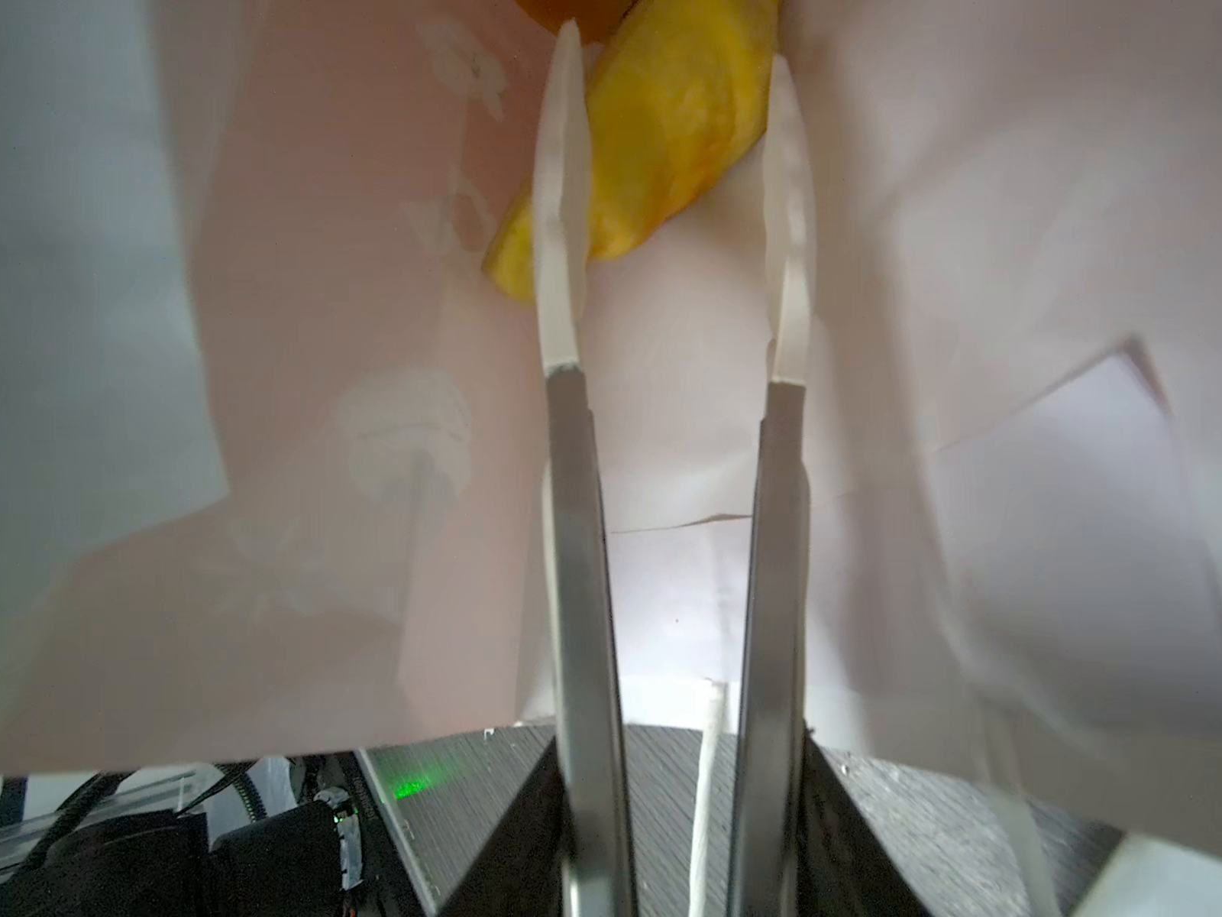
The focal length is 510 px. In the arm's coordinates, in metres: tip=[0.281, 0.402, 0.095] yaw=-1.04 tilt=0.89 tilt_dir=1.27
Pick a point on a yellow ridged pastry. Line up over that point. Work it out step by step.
Yellow ridged pastry: pixel (682, 71)
Where the gripper would land: (676, 757)
Error right in the image: about -0.006 m
Error up in the image: about 0.145 m
Image right, in the arm's axes = (cos(yaw), sin(yaw)) = (cos(-1.04), sin(-1.04)) = (0.506, -0.862)
Image up, in the arm's axes = (-sin(yaw), cos(yaw)) = (0.862, 0.506)
Move = error right * image right + error up * image up = -0.006 * (0.506, -0.862) + 0.145 * (0.862, 0.506) = (0.122, 0.079) m
Goal = tip + move = (0.281, 0.402) + (0.122, 0.079) = (0.403, 0.481) m
Distance to move = sqrt(0.122^2 + 0.079^2) = 0.145 m
Lined up to begin with (within 0.02 m)? 0.145 >= 0.02, so no
